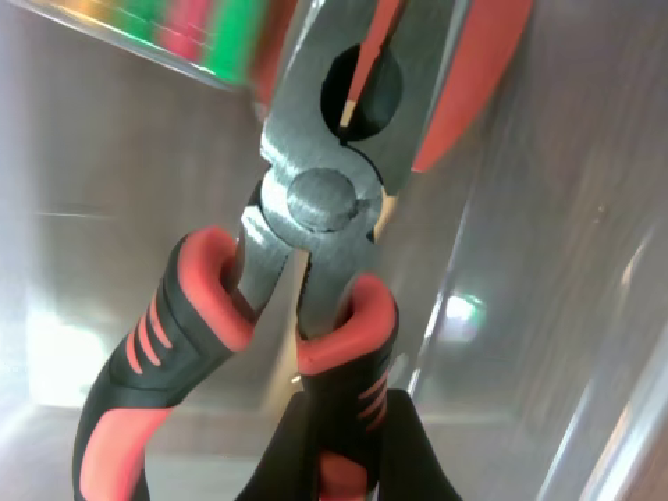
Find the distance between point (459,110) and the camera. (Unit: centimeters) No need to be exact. 15
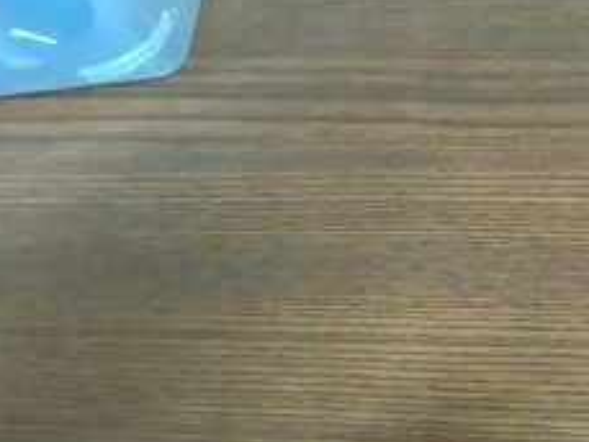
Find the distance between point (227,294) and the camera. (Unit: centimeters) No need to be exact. 23
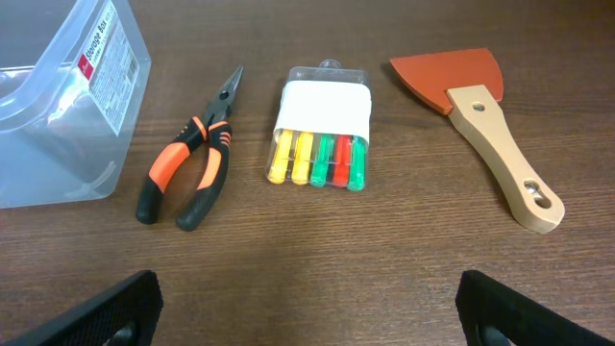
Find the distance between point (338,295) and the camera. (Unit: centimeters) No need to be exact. 19
